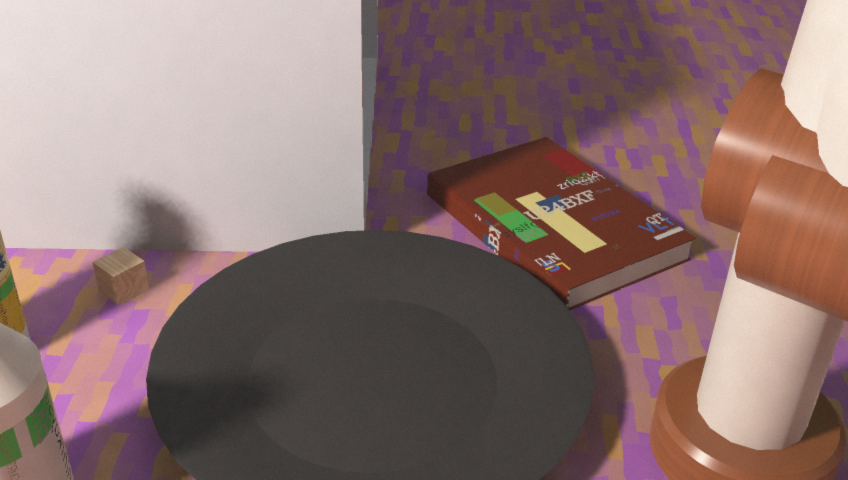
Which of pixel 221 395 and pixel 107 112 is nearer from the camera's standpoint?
pixel 221 395

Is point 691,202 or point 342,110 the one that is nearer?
point 342,110

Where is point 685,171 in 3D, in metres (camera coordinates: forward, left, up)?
(0.808, -0.219, 0.057)

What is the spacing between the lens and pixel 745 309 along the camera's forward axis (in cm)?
46.9

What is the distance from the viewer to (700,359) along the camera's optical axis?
22.12 inches

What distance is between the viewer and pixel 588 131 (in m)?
0.862

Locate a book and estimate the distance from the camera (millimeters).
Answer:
[560, 220], 706 millimeters

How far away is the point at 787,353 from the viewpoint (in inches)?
18.36

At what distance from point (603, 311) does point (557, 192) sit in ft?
0.401

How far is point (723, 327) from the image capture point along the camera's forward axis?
0.490 meters

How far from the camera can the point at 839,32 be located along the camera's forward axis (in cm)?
39.4

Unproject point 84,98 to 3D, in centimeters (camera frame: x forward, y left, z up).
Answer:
(62.7, 22.1, 9.2)

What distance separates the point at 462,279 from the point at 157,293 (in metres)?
0.208

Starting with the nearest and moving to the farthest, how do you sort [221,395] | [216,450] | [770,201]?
1. [770,201]
2. [216,450]
3. [221,395]

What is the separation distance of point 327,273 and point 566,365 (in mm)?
180

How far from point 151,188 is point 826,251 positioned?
446 mm

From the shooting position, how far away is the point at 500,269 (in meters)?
0.654

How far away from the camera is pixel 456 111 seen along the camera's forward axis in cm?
88.7
